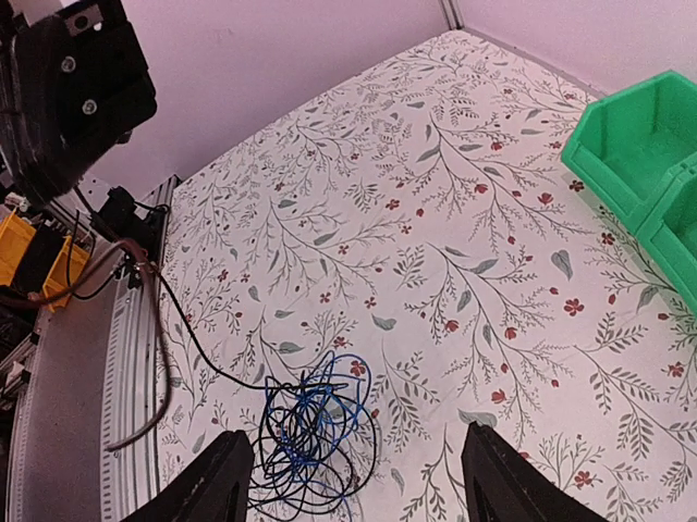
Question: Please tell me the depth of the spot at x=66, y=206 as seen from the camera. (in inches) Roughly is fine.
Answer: The camera sees the spot at x=66, y=206 at a depth of 29 inches.

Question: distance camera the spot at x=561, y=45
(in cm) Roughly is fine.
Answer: The spot at x=561, y=45 lies at roughly 44 centimetres from the camera.

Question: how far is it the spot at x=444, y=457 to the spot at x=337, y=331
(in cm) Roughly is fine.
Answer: The segment joining the spot at x=444, y=457 and the spot at x=337, y=331 has a length of 16 centimetres.

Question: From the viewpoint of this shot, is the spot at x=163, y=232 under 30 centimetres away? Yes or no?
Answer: no

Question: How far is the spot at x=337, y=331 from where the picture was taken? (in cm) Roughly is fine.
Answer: From the lens, the spot at x=337, y=331 is about 37 centimetres away.

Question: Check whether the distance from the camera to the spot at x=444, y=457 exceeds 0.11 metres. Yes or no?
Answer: yes

